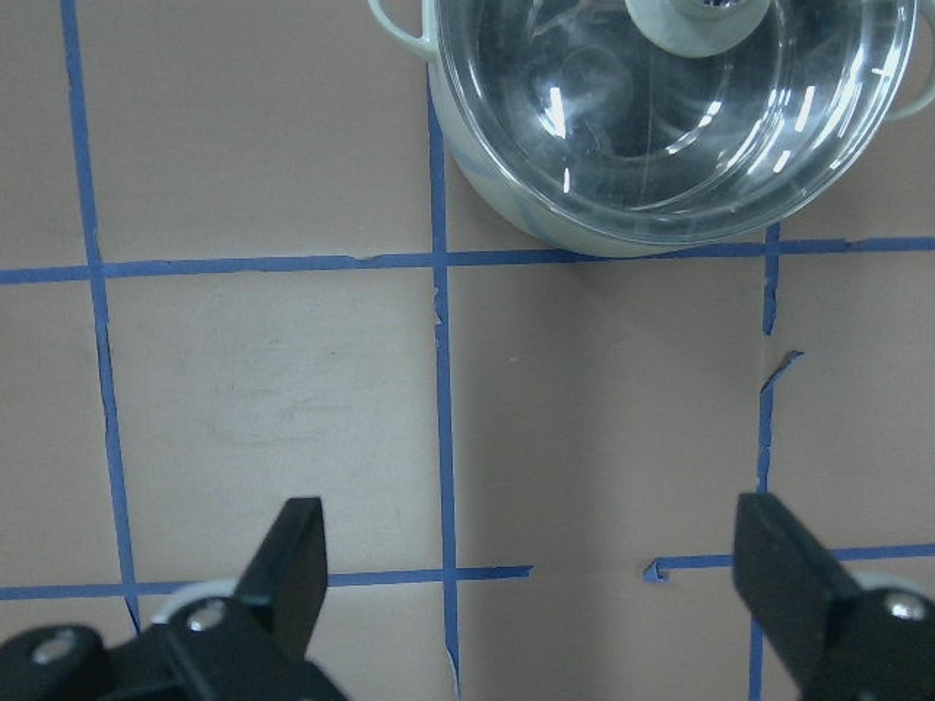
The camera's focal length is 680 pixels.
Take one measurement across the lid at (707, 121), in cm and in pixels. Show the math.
True span ≈ 21.6 cm
Edges: (468, 121), (880, 121)
Span in pixels = 880 - 468 = 412 px
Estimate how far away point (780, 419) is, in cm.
50.1
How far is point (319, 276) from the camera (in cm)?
47.8
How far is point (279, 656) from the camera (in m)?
0.088
